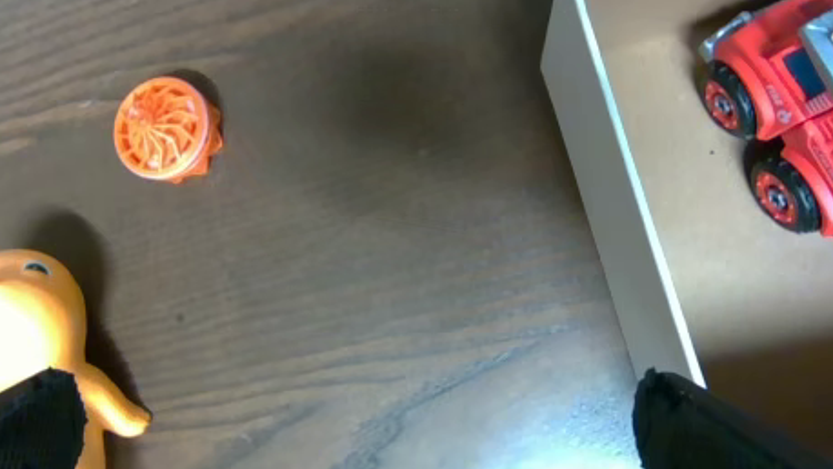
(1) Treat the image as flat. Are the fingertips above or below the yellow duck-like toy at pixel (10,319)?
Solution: Below
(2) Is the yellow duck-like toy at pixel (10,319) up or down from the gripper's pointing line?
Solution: down
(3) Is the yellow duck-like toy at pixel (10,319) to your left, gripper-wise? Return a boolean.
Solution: True
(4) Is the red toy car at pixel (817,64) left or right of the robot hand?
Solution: right
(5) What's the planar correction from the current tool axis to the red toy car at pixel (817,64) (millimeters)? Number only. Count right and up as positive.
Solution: [152, 27]
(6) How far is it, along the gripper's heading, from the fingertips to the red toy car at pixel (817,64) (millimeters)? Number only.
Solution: 120
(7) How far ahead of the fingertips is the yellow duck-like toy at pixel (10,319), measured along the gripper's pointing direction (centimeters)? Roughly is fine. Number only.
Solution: 14
